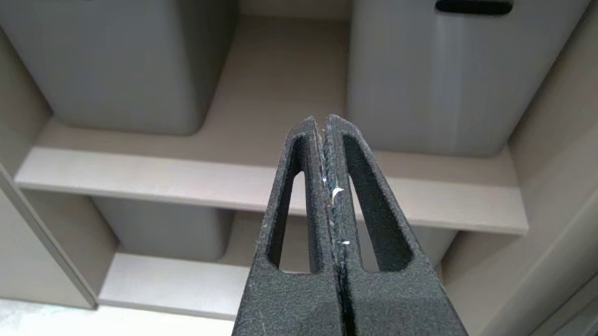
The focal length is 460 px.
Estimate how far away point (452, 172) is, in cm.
65.4
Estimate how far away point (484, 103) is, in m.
0.57
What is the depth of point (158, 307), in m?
0.96
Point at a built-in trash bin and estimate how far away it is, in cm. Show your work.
Location: (464, 26)
Endpoints: (349, 53), (552, 64)
Span in pixels = √((552 - 349)² + (64 - 53)²) = 203 px
Physical span ≈ 23.0 cm
Distance from the camera = focal length · physical span / span in pixels = 460 · 23.0 / 203 = 52.1 cm
